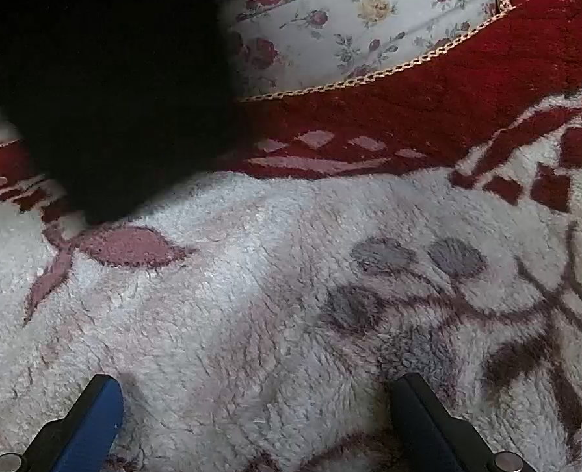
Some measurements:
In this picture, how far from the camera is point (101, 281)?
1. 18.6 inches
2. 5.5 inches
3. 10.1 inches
2.
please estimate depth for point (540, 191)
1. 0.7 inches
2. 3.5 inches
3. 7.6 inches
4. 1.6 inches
3.
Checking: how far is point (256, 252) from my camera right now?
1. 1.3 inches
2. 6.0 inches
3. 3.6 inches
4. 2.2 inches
2.
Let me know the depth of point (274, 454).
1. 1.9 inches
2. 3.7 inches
2.
